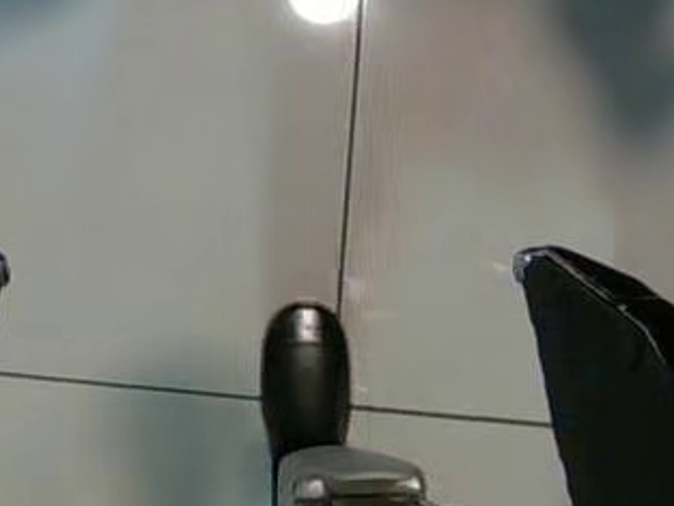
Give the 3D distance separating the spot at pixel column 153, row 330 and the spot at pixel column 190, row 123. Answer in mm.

168 mm

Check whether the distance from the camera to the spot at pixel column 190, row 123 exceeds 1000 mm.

Nope

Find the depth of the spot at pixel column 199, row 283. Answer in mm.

700 mm

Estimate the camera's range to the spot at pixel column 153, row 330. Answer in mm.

703 mm

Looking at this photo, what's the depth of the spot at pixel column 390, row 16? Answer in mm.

687 mm

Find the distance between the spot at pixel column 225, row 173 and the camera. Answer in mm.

693 mm

